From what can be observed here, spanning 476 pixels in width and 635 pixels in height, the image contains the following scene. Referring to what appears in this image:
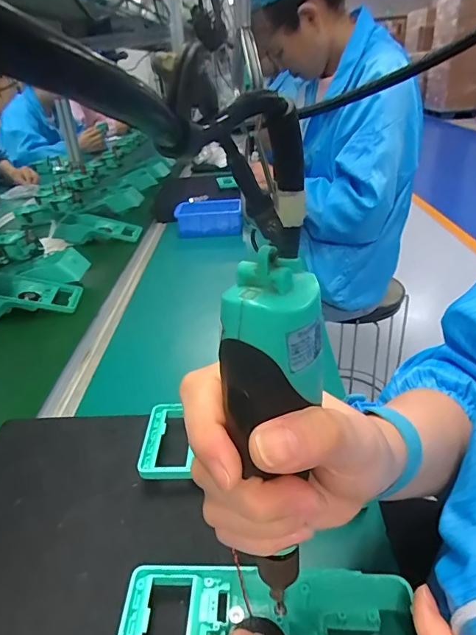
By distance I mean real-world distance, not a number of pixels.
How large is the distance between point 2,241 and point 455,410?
0.901 meters

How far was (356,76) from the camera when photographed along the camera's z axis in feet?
2.968

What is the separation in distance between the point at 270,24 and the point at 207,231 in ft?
1.503

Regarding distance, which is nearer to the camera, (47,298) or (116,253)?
(47,298)

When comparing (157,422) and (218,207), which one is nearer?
(157,422)

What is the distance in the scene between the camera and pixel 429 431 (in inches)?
11.95

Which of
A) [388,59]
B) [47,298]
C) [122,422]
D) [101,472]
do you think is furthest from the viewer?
[388,59]

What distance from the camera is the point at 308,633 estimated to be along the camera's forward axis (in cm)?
26.8

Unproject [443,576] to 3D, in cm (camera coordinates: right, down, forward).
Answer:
(11.3, 14.2, 23.9)

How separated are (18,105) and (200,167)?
2.915 ft

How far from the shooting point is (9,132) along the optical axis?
175.2cm

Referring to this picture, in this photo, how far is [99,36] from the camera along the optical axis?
1.416 meters

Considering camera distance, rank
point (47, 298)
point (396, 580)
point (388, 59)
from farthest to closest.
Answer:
point (388, 59) → point (47, 298) → point (396, 580)

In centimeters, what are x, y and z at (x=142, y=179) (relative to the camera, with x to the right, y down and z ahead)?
(-29.6, -42.4, 136.4)

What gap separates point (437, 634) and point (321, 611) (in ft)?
0.256

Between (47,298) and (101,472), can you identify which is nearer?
(101,472)

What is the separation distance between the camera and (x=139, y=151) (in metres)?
2.414

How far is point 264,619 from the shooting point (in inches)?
10.06

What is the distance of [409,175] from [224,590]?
36.66 inches

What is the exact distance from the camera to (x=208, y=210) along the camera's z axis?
3.174 ft

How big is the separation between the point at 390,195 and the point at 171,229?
484 millimetres

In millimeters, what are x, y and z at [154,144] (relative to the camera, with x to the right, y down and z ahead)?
(-499, -1033, 2653)

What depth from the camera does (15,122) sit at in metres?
1.800
